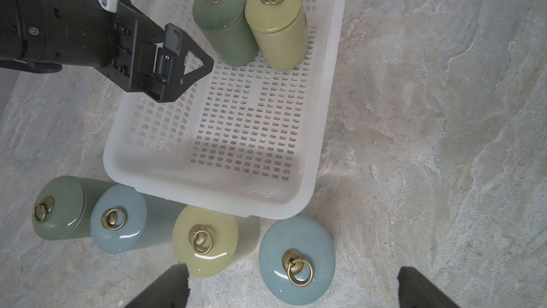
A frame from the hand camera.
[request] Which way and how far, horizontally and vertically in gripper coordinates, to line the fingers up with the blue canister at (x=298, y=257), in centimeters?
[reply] Aligning the claw with the blue canister at (x=298, y=257) in the gripper frame takes 0.5 centimeters to the right and 9.7 centimeters down.
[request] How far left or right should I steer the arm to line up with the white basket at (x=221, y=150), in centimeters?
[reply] 11.9 centimeters to the left to line up with the white basket at (x=221, y=150).
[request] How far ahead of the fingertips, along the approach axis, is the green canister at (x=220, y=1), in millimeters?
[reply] About 297 millimeters.
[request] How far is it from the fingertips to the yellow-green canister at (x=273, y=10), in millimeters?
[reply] 292 millimeters.
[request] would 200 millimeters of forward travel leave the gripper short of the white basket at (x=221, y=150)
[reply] yes
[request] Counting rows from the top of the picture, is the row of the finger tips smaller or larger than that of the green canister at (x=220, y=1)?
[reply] The row number is larger for the finger tips.
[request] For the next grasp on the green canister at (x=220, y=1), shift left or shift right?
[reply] Left, no doubt.
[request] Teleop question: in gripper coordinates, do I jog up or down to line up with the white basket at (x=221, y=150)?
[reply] To aim directly at the white basket at (x=221, y=150), the end effector must shift, in its own frame, down.
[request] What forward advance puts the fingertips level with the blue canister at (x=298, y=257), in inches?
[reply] It's 3.4 inches.
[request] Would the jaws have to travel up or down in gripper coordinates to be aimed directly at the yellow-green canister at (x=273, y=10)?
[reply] In the tool frame, pointing straight at the yellow-green canister at (x=273, y=10) requires the gripper to move up.
